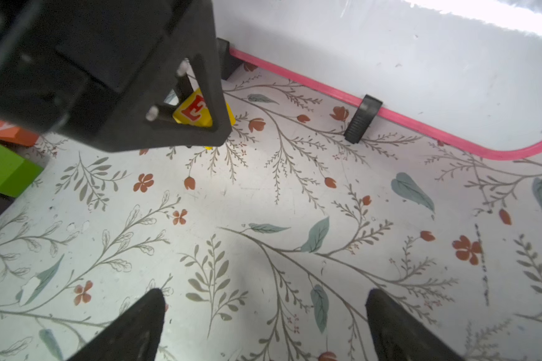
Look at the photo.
I need to center on the pink bar near [482, 153]. Shift left or right? Answer: right
Measured only along the gripper's pointing direction, how far away from the fingertips is the pink bar near [482, 153] in cm? Answer: 7.3 cm
